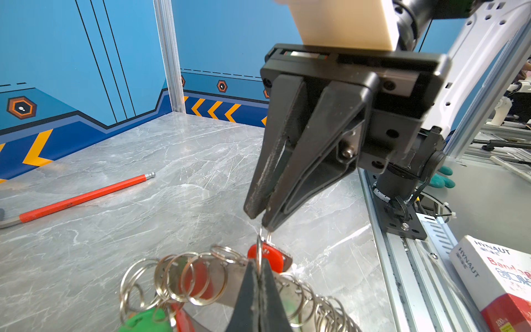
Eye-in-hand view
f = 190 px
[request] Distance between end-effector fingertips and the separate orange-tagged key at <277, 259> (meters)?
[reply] 0.012 meters
